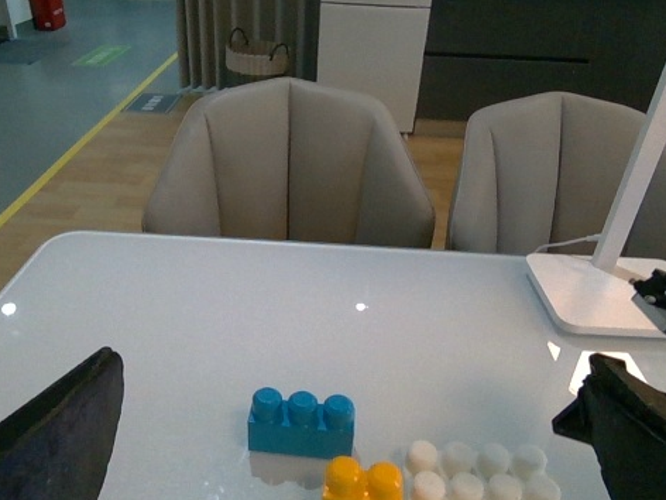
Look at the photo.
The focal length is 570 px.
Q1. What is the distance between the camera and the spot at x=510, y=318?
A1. 0.738 metres.

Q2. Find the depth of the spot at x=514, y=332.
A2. 0.713 metres.

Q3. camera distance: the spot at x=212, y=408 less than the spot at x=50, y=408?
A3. Nope.

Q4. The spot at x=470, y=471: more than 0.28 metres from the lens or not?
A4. Yep.

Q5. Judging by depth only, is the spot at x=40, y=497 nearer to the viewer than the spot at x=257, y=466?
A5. Yep.

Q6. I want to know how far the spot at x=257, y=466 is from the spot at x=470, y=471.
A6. 0.189 metres.

